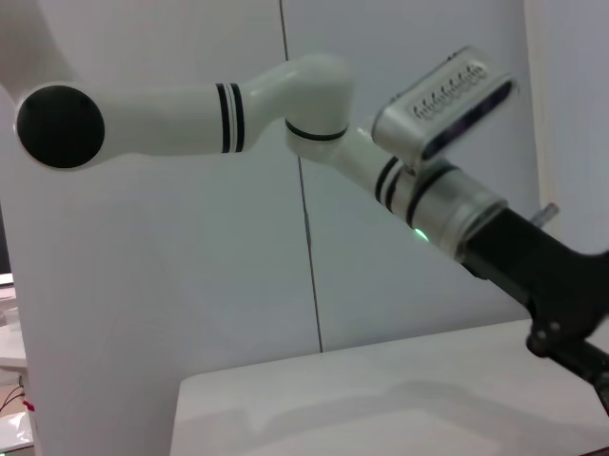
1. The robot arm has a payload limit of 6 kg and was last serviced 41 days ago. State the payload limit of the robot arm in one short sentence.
The robot arm's payload limit is 6 kg.
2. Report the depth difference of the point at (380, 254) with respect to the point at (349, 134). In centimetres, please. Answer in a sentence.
The additional distance from the camera to the point at (380, 254), beyond the point at (349, 134), is 32.7 centimetres.
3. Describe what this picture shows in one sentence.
A white robot arm with dark bands, a mounted camera and a black gripper reaches over a white table in front of pale grey panels.
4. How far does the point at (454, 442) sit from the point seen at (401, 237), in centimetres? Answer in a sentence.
Between the point seen at (401, 237) and the point at (454, 442), the distance is 38.6 centimetres.
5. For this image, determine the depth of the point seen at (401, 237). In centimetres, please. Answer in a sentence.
From the viewpoint of this photo, the point seen at (401, 237) is 85.6 centimetres away.
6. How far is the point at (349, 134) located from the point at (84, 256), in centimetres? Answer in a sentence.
The real-world distance between the point at (349, 134) and the point at (84, 256) is approximately 42.7 centimetres.
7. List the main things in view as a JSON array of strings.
["white robot arm", "camera mounted on the arm", "black gripper", "white table", "pale grey panels"]
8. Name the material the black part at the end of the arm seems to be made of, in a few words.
Black plastic or metal
